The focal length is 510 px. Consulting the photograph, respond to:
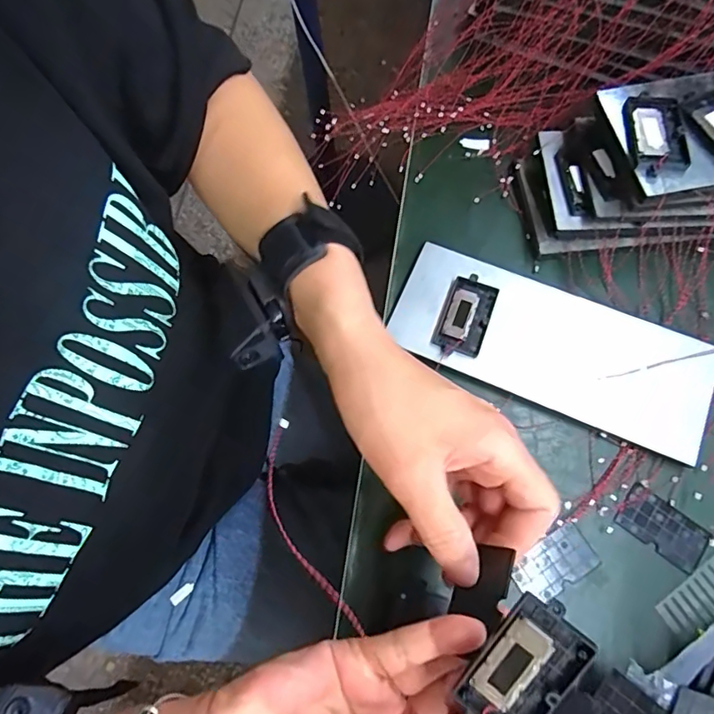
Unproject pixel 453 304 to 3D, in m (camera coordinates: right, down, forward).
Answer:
(0.064, -0.035, 0.340)

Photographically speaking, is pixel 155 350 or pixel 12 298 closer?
pixel 12 298

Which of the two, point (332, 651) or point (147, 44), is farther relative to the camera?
point (147, 44)

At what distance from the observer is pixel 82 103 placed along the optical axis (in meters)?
0.237

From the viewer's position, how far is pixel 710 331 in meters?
0.337

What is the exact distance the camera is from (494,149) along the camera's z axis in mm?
385

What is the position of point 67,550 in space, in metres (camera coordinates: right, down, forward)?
(-0.142, 0.095, 0.250)

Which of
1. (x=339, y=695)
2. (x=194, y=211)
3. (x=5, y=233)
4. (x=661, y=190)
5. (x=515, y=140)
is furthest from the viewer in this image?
(x=194, y=211)

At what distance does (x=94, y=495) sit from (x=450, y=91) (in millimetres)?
361

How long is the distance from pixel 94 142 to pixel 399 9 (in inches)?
48.79

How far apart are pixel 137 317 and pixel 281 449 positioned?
273 millimetres

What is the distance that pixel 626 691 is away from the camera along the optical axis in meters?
0.266

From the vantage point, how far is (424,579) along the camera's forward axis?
29.2cm

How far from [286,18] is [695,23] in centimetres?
56.1

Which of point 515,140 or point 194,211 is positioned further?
point 194,211

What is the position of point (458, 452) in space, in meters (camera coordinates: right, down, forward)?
(0.046, 0.043, 0.234)

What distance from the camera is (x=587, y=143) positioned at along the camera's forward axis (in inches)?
13.27

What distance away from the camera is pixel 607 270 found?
1.148 ft

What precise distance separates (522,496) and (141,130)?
27.5cm

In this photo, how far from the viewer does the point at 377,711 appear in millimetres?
232

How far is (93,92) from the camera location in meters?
0.240

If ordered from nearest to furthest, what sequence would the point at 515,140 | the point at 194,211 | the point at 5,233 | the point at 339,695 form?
the point at 5,233, the point at 339,695, the point at 515,140, the point at 194,211

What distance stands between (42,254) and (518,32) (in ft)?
1.228
